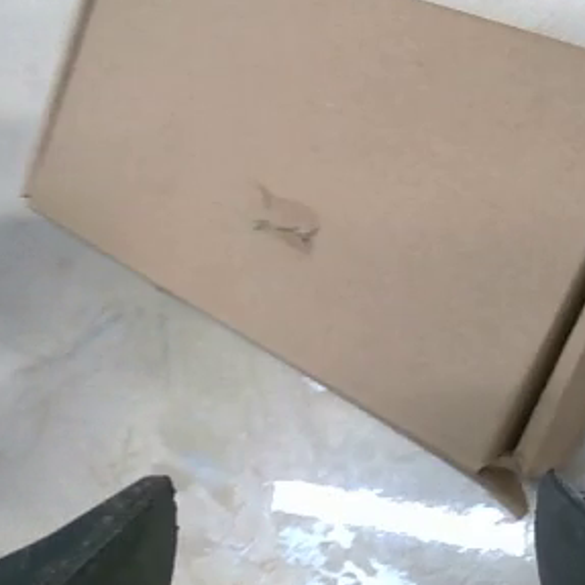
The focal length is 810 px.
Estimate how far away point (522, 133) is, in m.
0.172
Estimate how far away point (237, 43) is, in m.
0.210
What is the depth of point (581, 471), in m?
0.224
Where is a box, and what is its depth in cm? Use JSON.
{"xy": [427, 200], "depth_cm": 18.3}
